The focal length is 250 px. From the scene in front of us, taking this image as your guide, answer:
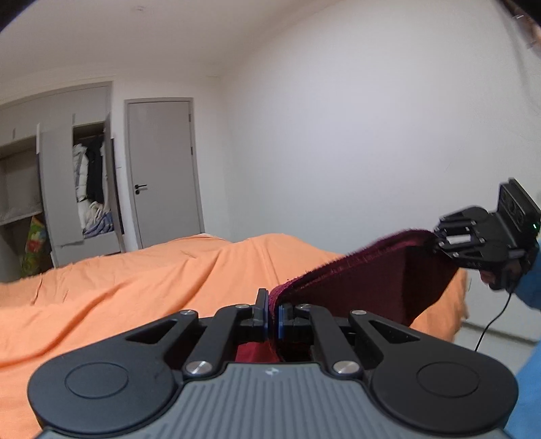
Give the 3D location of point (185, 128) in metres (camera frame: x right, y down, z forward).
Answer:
(-1.135, -1.313, 2.949)

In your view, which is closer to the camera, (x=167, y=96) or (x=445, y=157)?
(x=445, y=157)

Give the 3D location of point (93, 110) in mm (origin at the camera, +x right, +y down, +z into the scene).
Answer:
(-2075, -1383, 2128)

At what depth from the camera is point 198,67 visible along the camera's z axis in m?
2.84

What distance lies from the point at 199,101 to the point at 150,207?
1548 mm

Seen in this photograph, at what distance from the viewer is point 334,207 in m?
2.06

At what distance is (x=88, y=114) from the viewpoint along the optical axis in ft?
6.87

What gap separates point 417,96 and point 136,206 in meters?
2.99

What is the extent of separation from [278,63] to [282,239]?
191.4 centimetres

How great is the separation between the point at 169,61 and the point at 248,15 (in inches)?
50.79

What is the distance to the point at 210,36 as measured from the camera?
2.17 metres

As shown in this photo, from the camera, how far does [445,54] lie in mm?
959

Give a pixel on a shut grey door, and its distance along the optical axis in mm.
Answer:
[162, 168], 2855 mm

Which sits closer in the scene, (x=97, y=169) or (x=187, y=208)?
(x=97, y=169)

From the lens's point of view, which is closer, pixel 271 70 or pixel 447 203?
pixel 447 203

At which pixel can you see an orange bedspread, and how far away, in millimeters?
(135, 287), 739 millimeters

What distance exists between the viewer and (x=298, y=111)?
6.818 feet

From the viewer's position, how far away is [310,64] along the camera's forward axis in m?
1.81

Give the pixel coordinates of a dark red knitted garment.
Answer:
(378, 280)

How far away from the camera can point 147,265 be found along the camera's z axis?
1.26m
